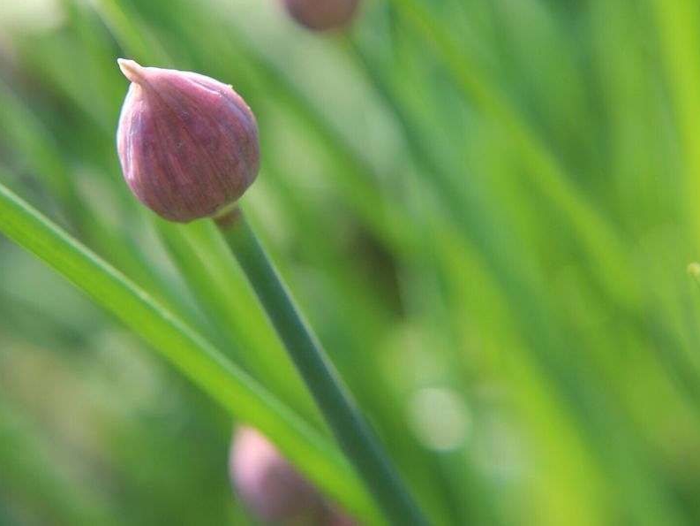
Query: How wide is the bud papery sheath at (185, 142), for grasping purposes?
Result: 11 mm
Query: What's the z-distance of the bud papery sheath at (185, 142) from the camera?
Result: 129 mm
